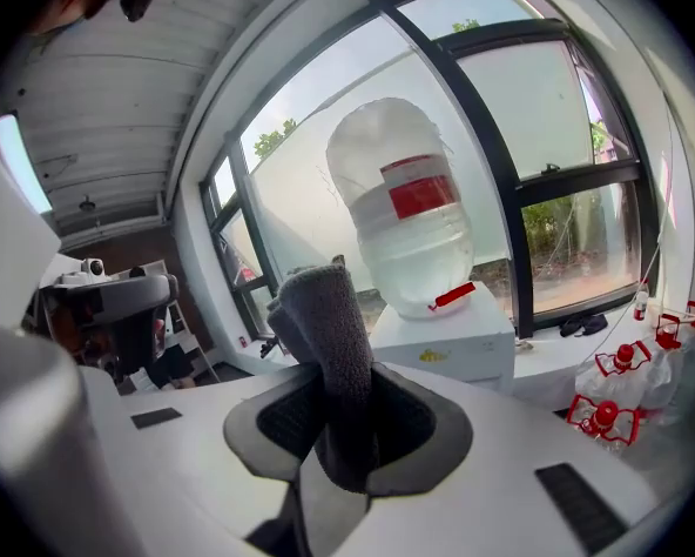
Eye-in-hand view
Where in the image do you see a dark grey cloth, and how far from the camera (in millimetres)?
323,335, 85 mm

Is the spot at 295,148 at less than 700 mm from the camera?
No

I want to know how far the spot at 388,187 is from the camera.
The z-distance from the camera to the spot at 388,187 is 290 mm.

